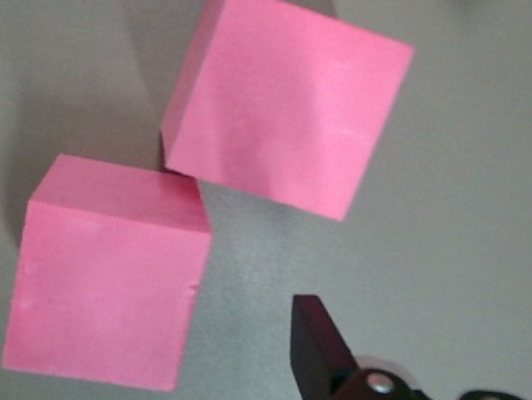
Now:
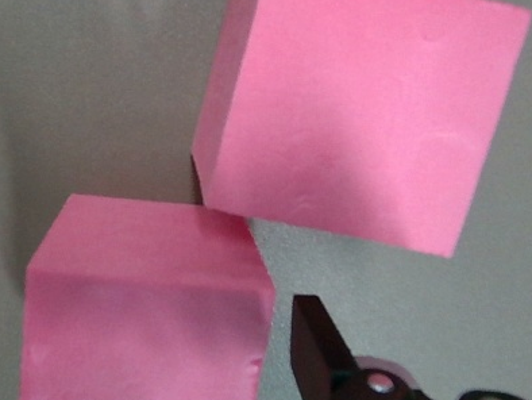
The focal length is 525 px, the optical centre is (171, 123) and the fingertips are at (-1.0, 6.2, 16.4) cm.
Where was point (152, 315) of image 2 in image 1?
[119, 247]
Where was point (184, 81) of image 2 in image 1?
[160, 71]
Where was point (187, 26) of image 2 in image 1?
[166, 27]
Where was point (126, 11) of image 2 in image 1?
[118, 10]
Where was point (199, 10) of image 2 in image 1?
[177, 15]
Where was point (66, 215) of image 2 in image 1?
[57, 168]
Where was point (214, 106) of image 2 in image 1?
[181, 93]
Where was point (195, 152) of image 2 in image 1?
[163, 128]
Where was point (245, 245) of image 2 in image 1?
[193, 202]
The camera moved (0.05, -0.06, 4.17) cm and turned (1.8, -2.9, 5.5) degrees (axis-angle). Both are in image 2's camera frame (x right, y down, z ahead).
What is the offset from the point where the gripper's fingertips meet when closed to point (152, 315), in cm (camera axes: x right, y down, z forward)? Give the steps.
Match in image 1: (119, 247)
Lens distortion: small
With the camera's turn undone = (119, 247) rotated by (-1.8, 2.9, -5.5) degrees = (158, 267)
Disparity in y = 267 − 315 = -48 px
Pixels from centre = 267 − 123 = 144 px
Depth = (focal length × move down − pixels from centre × move ahead) ÷ disparity = (525 × (-0.06) − 144 × 4.17) ÷ (-48) = (-31.5 − 600.48) ÷ (-48) = -631.98 ÷ (-48) = 13.2 cm
Right of the camera = (x − centre x) × depth ÷ focal length = (152 − 171) × 13.2 ÷ 525 = -0.5 cm
Down from the camera = (y − centre y) × depth ÷ focal length = (315 − 123) × 13.2 ÷ 525 = 4.8 cm
From the fingertips = (right, down, depth) − fingertips = (-0.5, 4.8, 13.2) − (-1.0, 6.2, 16.4) = (0.5, -1.4, -3.2) cm
Would the fingertips close on that exact spot? maybe
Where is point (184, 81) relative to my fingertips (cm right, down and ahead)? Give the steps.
Match in image 1: (160, 71)
Lens distortion: small
With the camera's turn undone = (160, 71) rotated by (-1.8, 2.9, -5.5) degrees = (182, 88)
Disparity in y = 88 − 81 = 7 px, too small to triangulate
Depth ≈ 17.5 cm
Right of the camera = (x − centre x) × depth ÷ focal length = (184 − 171) × 17.5 ÷ 525 = 0.4 cm
Down from the camera = (y − centre y) × depth ÷ focal length = (81 − 123) × 17.5 ÷ 525 = -1.4 cm
From the fingertips = (right, down, depth) − fingertips = (0.4, -1.4, 17.5) − (-1.0, 6.2, 16.4) = (1.4, -7.6, 1.1) cm
Would the fingertips close on that exact spot? no
